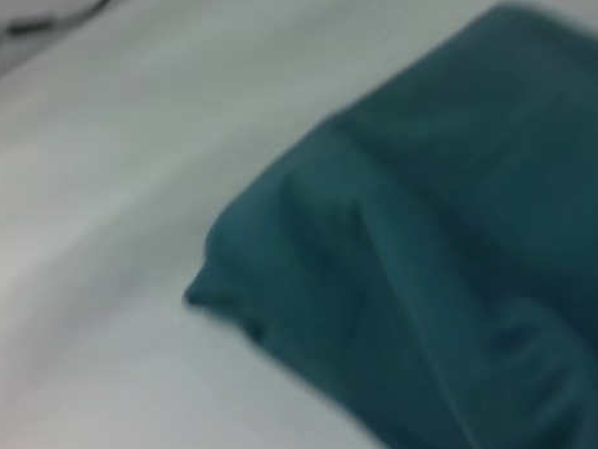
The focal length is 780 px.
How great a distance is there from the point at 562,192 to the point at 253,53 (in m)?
0.306

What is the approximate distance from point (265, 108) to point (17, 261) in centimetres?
18.3

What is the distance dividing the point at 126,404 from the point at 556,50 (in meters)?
0.283

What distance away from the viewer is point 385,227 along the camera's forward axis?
0.363 m

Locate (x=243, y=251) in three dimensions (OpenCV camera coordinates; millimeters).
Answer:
(-28, 14, 394)

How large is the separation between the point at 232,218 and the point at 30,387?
131mm

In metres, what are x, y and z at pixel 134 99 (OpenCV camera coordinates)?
(-0.128, -0.097, 0.603)

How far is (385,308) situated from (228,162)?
0.596ft

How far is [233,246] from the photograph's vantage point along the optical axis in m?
0.400

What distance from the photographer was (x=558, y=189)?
0.339 meters

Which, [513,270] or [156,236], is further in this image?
[156,236]

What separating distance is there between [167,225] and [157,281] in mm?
46

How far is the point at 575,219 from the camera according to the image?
0.322 m

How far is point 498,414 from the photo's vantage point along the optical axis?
270 millimetres

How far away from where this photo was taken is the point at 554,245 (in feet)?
1.039

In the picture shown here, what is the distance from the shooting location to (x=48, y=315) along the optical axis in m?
0.430

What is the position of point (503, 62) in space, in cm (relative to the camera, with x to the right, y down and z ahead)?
(11.2, -8.9, 42.8)

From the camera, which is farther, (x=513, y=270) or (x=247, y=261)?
(x=247, y=261)

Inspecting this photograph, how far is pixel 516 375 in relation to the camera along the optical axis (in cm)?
27.9

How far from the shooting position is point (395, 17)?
529 millimetres

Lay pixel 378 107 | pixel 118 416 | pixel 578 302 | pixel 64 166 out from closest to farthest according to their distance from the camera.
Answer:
1. pixel 578 302
2. pixel 118 416
3. pixel 378 107
4. pixel 64 166

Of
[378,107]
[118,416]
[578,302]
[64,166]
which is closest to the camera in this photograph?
[578,302]
